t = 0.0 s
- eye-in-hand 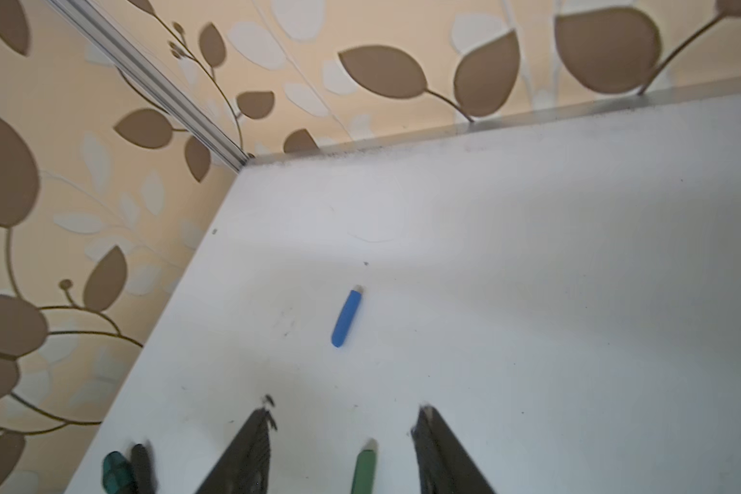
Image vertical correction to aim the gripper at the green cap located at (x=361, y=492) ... down
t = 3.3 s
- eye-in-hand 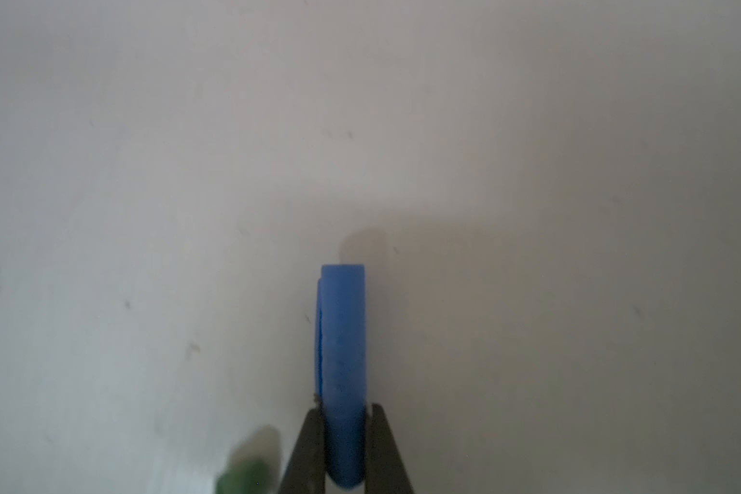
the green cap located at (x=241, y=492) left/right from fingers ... left 1.2 in
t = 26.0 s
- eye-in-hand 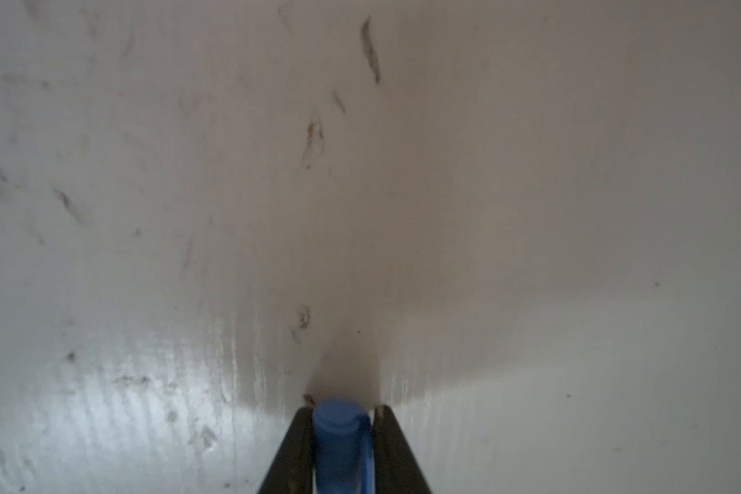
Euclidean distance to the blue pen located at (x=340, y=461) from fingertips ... 0.4 in
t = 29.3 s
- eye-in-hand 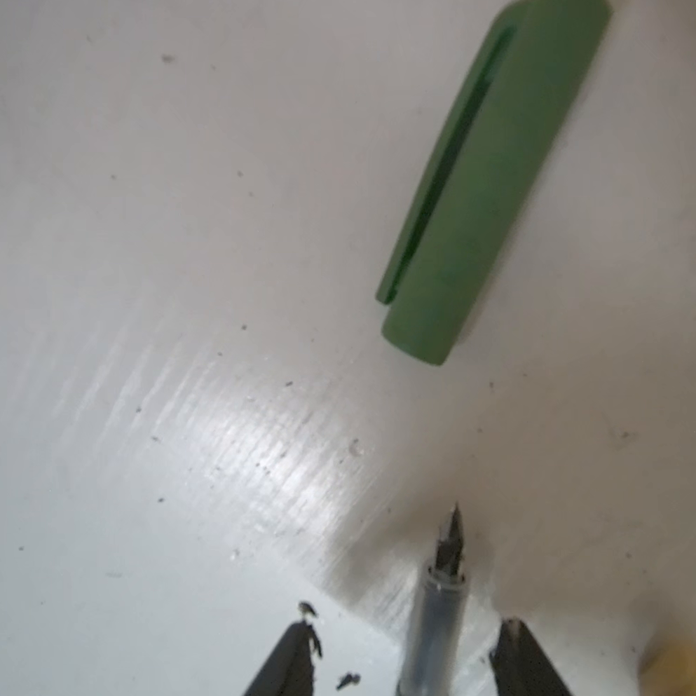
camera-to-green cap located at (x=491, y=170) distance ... 3.0 in
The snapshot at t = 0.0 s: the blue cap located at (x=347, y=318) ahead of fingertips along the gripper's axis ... 8.4 in
